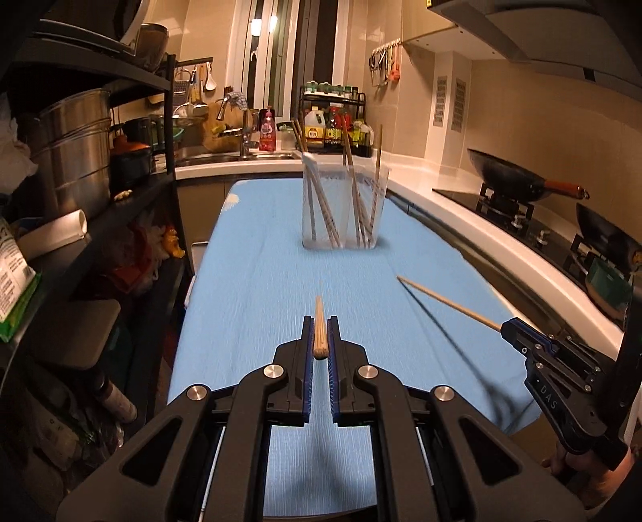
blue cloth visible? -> yes
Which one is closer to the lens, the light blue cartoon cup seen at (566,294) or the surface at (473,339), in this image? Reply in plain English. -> I can't answer that: there isn't a light blue cartoon cup in the photo.
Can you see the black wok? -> yes
